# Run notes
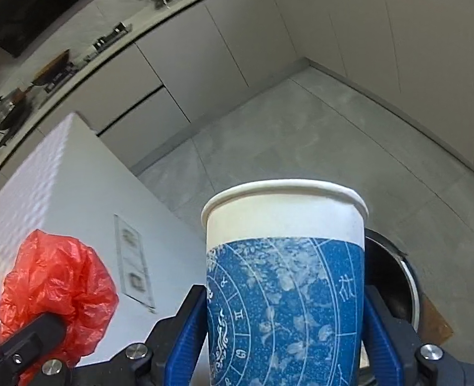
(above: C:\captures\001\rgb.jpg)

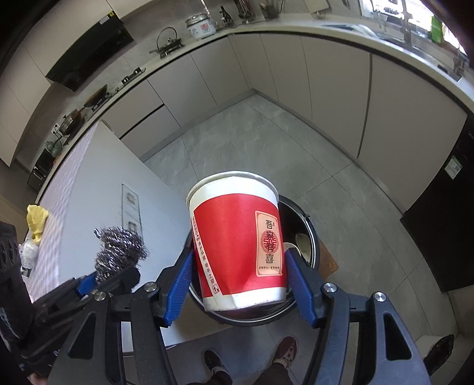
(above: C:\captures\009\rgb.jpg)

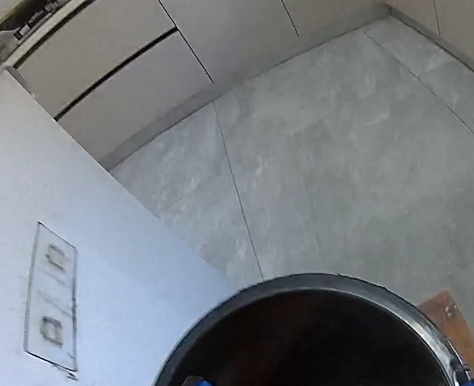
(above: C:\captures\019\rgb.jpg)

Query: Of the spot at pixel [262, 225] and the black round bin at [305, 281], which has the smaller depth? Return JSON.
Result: {"result": "black round bin at [305, 281]"}
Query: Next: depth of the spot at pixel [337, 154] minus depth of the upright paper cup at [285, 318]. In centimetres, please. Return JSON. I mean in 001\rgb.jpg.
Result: {"result_cm": 129.0}
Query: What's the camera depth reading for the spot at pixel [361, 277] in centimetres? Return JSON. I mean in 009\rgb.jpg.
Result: {"result_cm": 72.3}
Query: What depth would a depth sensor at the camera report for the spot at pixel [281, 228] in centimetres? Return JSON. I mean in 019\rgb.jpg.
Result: {"result_cm": 123.3}
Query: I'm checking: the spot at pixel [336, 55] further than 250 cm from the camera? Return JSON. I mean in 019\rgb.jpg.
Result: {"result": false}
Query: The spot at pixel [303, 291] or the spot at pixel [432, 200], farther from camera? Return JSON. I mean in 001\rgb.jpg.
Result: {"result": "spot at pixel [432, 200]"}
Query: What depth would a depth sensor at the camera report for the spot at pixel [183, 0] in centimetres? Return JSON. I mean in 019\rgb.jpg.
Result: {"result_cm": 156.5}
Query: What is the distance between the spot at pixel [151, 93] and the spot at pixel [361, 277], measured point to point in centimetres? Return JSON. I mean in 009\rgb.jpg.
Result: {"result_cm": 207.2}
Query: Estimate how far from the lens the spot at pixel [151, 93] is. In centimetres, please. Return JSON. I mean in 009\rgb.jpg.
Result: {"result_cm": 129.6}
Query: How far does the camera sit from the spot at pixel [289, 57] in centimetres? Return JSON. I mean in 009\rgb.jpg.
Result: {"result_cm": 83.4}
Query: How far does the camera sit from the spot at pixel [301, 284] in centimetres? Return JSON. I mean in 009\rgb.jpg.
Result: {"result_cm": 8.1}
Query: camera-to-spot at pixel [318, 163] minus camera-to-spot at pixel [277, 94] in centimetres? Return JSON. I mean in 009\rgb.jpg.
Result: {"result_cm": -23.8}
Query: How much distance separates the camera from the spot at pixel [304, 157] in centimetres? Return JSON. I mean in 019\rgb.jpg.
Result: {"result_cm": 137.5}
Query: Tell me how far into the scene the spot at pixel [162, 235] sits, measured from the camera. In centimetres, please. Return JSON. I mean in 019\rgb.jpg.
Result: {"result_cm": 82.8}
